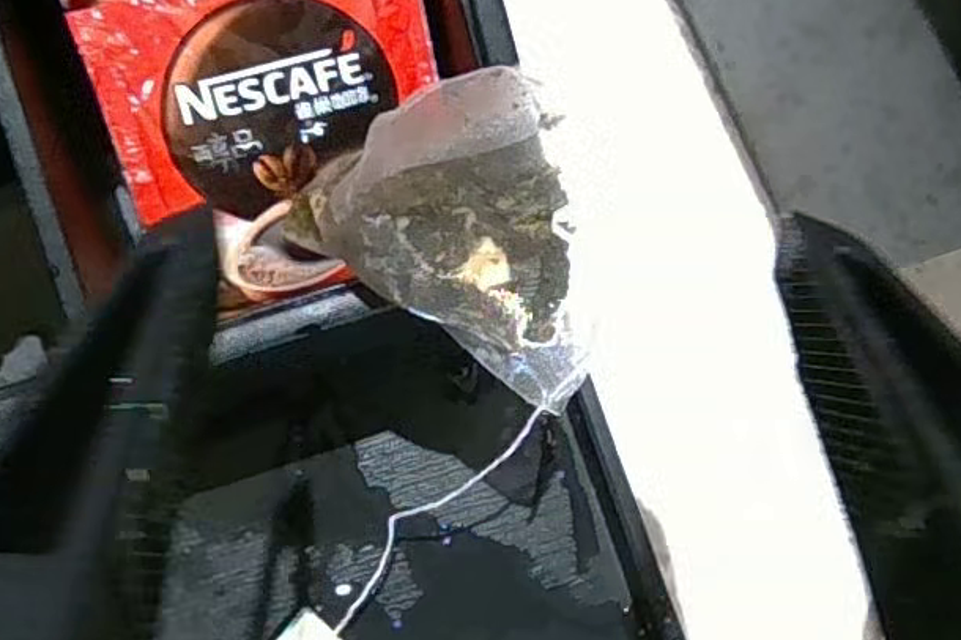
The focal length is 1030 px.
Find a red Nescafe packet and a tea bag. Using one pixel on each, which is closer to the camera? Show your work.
Red Nescafe packet: at (249, 57), depth ≈ 18.8 cm
Tea bag: at (438, 207), depth ≈ 14.2 cm
Depths: 14.2 < 18.8
Answer: tea bag
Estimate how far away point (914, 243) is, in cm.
24.9
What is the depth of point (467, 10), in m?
0.170
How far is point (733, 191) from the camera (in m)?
0.245
